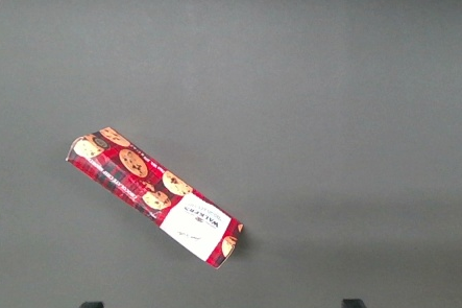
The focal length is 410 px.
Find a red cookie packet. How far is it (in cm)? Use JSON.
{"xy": [104, 154], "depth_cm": 49.0}
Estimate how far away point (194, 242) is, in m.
0.496
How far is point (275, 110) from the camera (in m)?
0.540
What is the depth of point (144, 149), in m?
0.549
